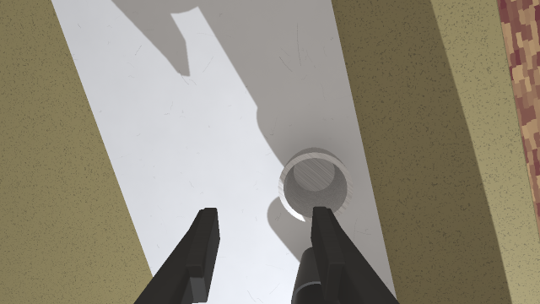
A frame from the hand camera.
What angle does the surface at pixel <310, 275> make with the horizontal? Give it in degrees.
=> 85°.
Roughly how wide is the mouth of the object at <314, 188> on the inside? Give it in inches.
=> 1.9 in.
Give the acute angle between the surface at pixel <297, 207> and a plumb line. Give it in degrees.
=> 4°.
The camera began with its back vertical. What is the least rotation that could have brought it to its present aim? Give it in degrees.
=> 76°.
